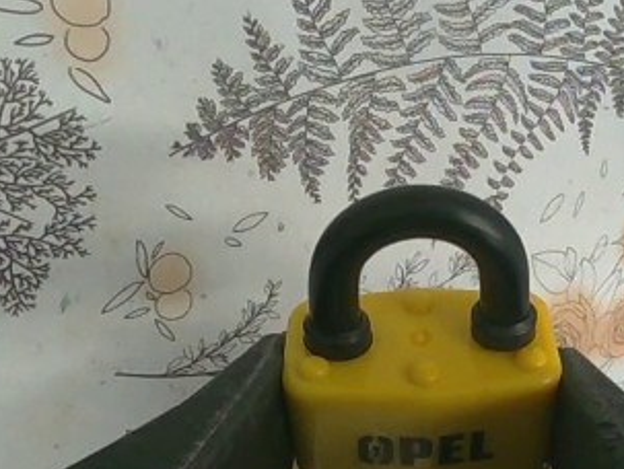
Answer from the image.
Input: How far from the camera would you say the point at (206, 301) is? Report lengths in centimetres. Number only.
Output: 19.3
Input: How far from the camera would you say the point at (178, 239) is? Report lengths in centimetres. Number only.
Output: 18.4
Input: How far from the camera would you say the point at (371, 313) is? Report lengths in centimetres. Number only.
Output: 13.3
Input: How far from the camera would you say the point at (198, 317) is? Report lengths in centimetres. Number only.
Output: 19.3
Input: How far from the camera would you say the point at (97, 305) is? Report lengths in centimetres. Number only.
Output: 17.9
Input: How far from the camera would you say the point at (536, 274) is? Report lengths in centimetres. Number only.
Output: 25.9
